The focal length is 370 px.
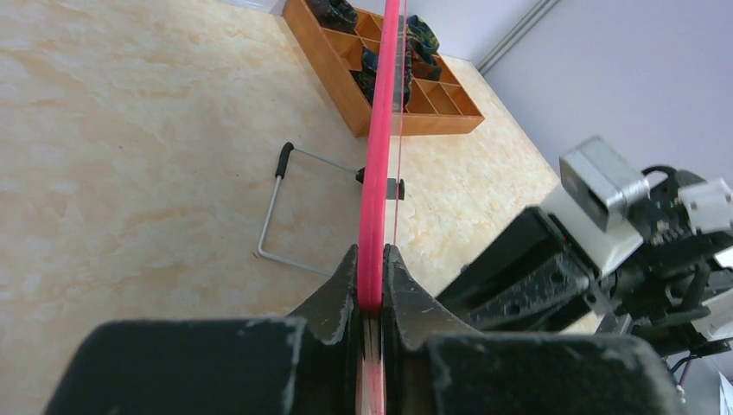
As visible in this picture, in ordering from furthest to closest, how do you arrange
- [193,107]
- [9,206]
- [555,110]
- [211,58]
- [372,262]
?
[555,110], [211,58], [193,107], [9,206], [372,262]

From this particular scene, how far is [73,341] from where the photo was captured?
241mm

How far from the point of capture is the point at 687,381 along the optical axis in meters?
0.732

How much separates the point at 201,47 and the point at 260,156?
6.73 inches

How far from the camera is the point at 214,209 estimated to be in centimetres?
35.1

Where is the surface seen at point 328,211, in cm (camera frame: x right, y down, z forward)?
(-5.2, 0.4, 43.4)

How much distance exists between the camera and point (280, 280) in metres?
0.351

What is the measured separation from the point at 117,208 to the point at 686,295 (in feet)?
1.511

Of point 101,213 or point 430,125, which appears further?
point 430,125

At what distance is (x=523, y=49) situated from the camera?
106.2cm

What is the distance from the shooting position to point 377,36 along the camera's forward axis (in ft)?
2.307

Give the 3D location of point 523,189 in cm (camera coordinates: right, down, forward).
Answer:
(32.4, -3.9, 80.2)

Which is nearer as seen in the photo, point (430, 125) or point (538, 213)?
point (538, 213)

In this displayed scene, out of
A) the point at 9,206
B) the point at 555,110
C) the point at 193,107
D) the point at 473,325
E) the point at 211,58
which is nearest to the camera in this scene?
the point at 473,325

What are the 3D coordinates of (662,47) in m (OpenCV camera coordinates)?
(0.673, -0.371, 0.857)

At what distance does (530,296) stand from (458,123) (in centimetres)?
53.7

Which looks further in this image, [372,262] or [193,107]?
[193,107]

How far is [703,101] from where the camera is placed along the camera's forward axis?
0.828m

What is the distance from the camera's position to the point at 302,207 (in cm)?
41.4

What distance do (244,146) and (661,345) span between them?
2.430 feet

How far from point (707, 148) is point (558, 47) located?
425mm

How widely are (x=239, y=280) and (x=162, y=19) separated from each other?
342 millimetres

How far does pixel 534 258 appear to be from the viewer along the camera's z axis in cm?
23.0
